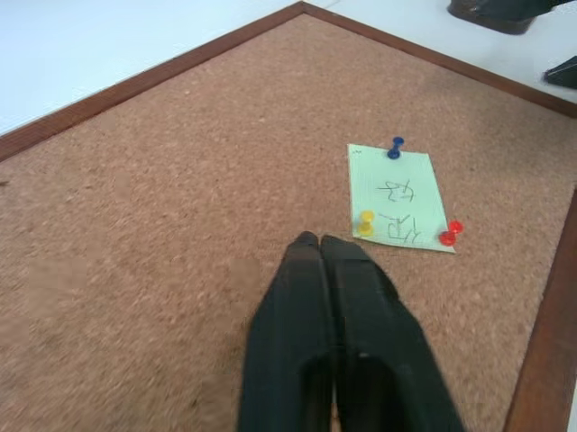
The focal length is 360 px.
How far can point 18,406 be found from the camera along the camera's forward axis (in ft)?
0.389

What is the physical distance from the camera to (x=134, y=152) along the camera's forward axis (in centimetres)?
20.0

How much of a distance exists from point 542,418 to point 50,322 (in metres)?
0.188

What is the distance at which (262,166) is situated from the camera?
0.200 metres

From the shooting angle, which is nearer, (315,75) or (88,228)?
(88,228)

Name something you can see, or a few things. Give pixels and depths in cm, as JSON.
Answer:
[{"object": "small pale-green square note", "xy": [397, 198], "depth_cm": 19.3}, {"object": "red pushpin", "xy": [453, 231], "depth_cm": 16.7}, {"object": "blue pushpin", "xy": [397, 147], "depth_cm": 20.8}, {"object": "yellow pushpin", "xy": [366, 223], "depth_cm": 16.9}]

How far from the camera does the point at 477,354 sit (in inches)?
5.61

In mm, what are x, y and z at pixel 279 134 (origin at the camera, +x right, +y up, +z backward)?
(-5, 52, -219)

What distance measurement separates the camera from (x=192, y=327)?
0.140 meters

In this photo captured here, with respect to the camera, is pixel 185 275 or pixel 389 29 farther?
pixel 389 29

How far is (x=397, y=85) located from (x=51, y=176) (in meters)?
0.236

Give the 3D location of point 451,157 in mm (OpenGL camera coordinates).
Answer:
(101, 38, -219)

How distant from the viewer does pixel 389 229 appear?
0.179 m

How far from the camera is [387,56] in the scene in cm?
29.7

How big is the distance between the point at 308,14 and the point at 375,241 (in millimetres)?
266

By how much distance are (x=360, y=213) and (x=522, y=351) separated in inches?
3.60

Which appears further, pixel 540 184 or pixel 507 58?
pixel 507 58

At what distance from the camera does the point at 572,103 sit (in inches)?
10.44
